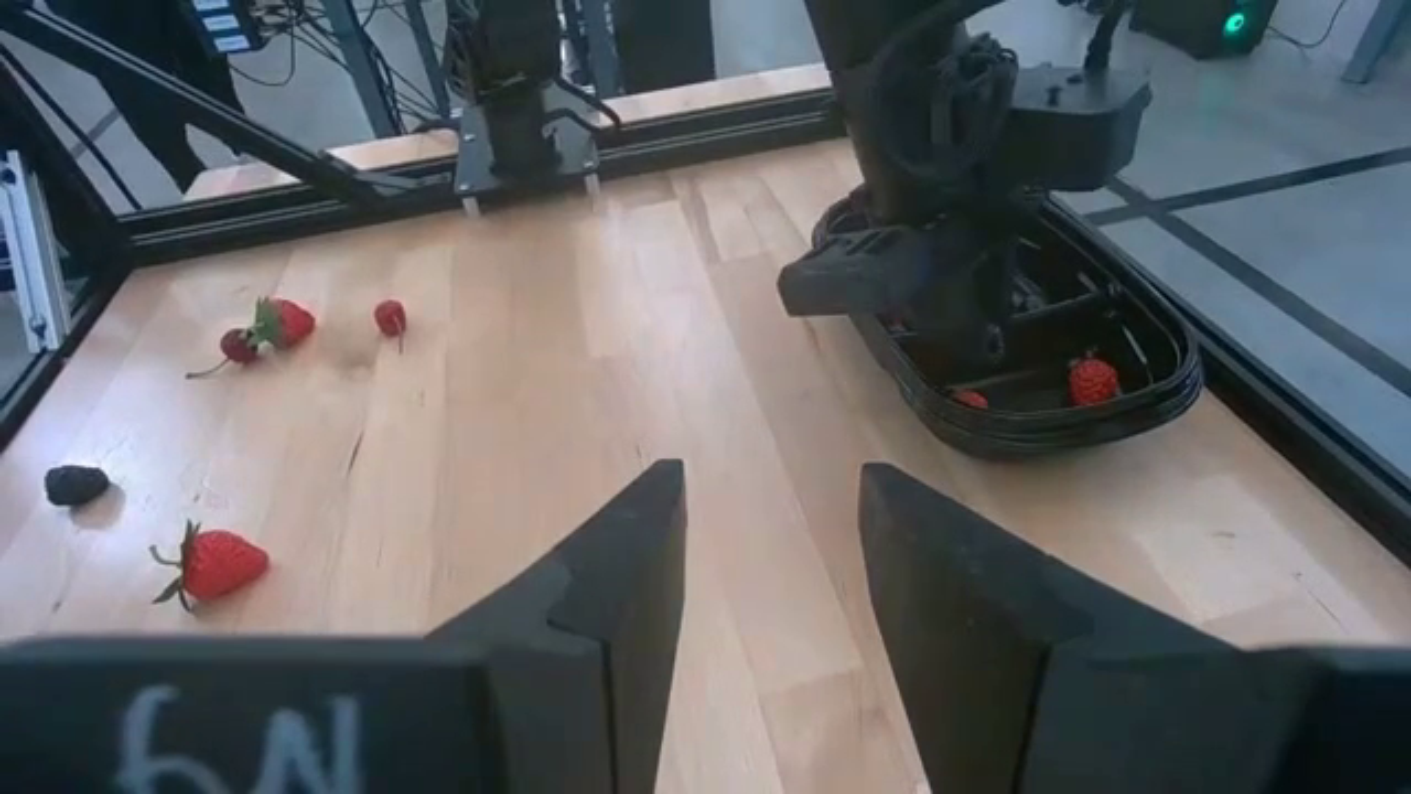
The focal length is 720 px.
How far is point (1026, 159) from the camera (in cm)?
28.8
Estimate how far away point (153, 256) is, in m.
0.613
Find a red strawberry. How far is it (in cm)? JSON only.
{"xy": [223, 563], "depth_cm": 34.6}
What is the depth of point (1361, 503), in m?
0.325
